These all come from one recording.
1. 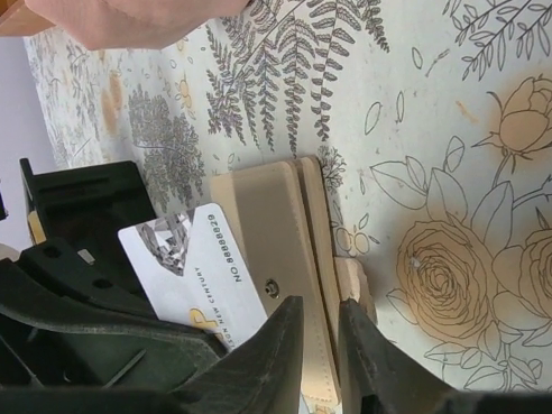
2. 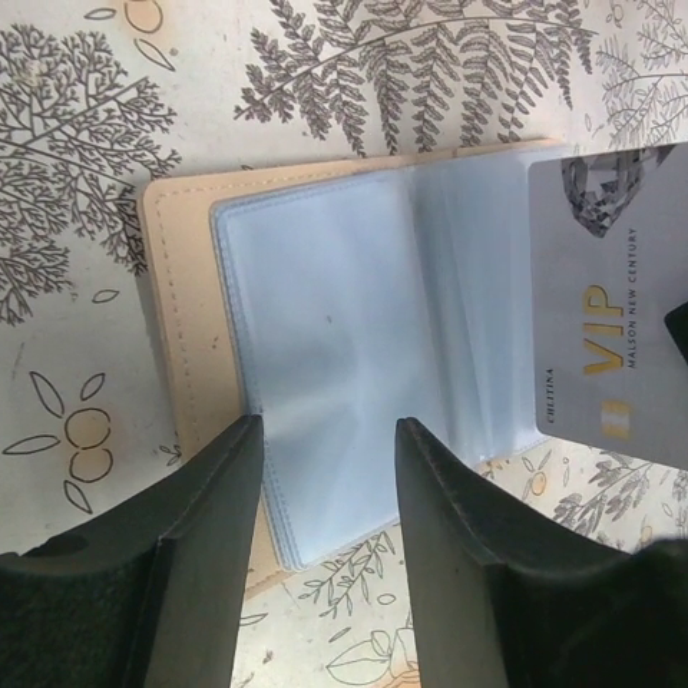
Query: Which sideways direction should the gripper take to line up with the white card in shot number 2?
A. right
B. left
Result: A. right
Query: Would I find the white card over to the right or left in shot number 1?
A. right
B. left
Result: B. left
